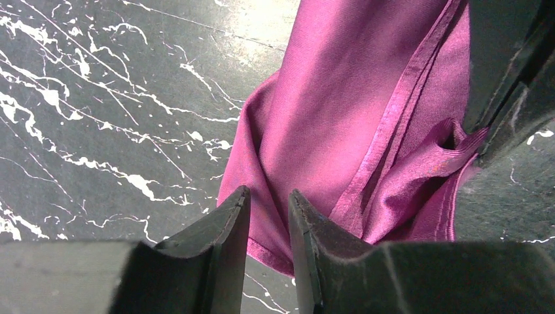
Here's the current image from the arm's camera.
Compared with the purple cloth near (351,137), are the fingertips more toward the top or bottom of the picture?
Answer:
The fingertips are closer to the bottom edge than the purple cloth near (351,137).
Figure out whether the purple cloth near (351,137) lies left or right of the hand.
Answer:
For the purple cloth near (351,137), it's right.
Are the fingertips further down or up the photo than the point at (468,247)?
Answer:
In the photo, the fingertips appear further up.
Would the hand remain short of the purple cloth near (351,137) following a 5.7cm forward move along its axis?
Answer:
No.
